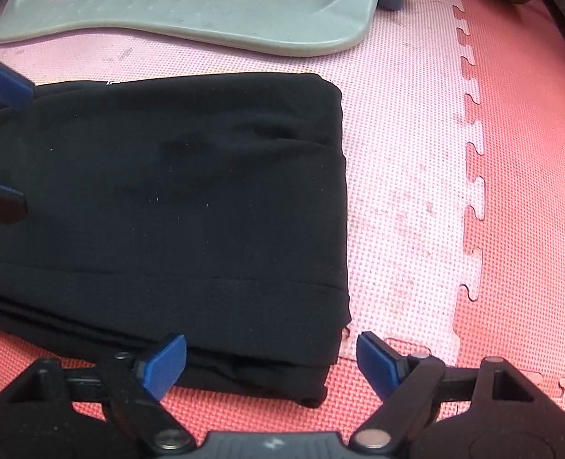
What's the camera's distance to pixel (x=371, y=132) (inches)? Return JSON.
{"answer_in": 12.2}

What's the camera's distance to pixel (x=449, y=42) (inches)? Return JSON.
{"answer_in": 14.8}

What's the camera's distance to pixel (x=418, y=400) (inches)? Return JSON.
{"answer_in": 2.7}

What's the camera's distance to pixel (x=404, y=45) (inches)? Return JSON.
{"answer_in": 14.4}

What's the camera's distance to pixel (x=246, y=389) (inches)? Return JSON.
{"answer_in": 7.7}

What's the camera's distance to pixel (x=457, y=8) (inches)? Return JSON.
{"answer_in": 16.4}

